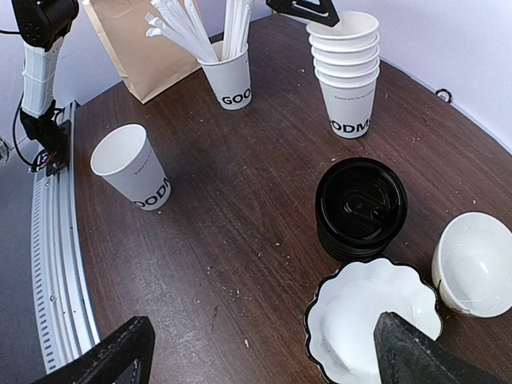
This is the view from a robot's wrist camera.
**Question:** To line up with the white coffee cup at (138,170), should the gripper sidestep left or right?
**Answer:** left

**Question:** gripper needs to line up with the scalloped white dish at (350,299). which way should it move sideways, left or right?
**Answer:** right

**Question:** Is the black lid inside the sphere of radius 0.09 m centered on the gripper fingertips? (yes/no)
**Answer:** no

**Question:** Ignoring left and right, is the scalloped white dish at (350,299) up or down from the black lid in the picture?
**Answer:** down

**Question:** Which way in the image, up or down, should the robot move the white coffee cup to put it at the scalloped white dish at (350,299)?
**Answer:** down

